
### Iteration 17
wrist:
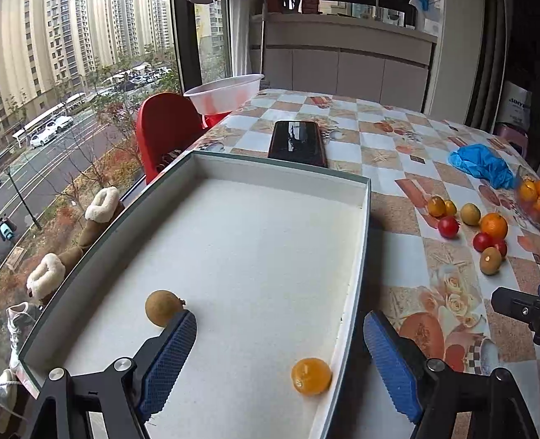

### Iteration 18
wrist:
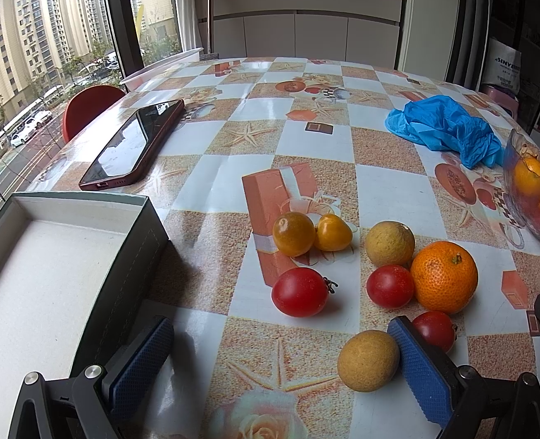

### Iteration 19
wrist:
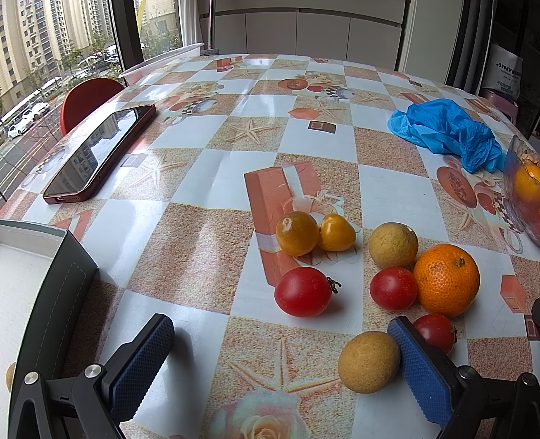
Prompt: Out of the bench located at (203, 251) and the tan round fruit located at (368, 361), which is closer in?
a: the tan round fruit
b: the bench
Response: a

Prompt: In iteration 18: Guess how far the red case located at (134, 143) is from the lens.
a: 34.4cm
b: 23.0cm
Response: b

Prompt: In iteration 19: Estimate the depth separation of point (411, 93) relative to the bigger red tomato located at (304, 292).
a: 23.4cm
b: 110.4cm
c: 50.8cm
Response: a

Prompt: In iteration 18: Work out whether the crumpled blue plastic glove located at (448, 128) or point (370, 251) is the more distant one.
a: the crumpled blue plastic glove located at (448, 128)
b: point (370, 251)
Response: a

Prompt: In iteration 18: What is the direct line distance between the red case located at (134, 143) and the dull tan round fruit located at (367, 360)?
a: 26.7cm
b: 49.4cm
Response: a

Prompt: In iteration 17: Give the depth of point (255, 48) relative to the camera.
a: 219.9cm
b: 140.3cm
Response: b

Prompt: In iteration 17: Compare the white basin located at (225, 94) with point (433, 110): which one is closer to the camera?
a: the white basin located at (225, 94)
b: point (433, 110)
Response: a

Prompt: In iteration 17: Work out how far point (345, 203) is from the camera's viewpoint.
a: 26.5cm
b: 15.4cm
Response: a

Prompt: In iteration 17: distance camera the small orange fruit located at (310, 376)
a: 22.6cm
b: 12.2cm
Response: b

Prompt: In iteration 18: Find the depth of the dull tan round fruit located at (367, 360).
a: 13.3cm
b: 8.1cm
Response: b

